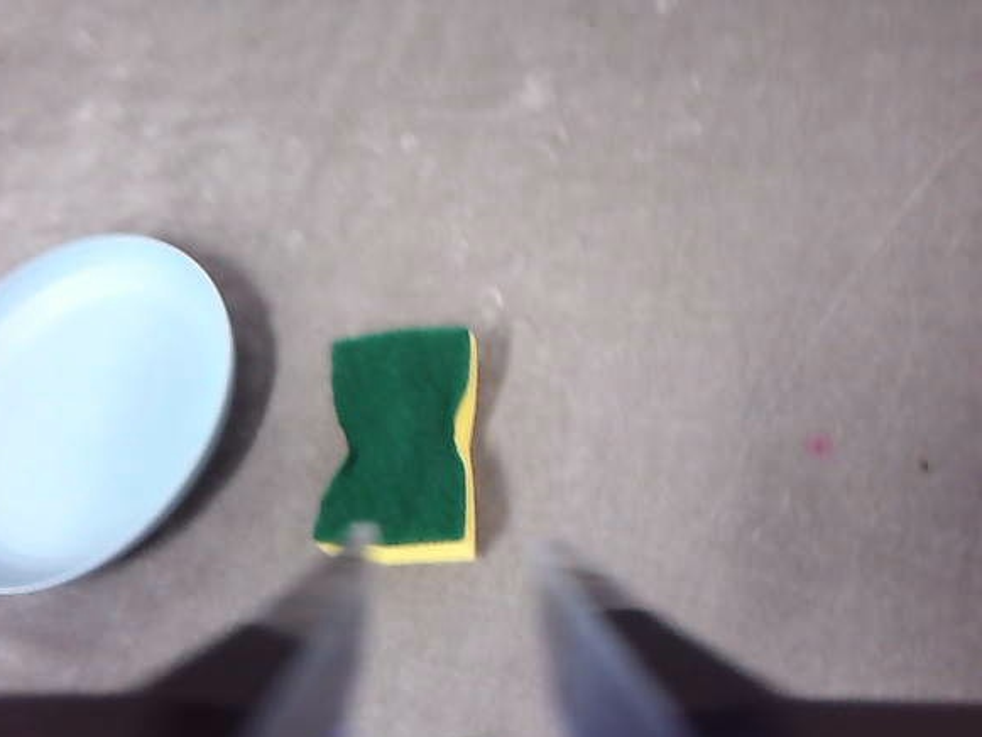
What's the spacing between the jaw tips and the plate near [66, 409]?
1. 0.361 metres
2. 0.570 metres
1. 0.361 metres

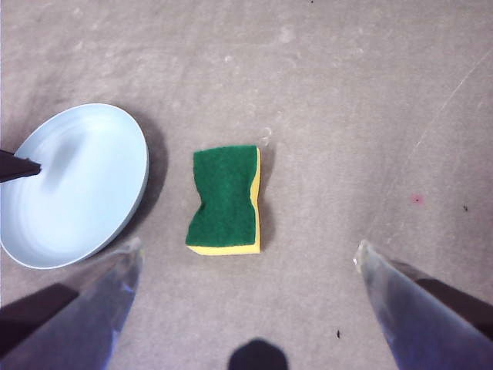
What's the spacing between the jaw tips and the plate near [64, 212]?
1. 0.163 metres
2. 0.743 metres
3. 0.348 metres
3. 0.348 metres

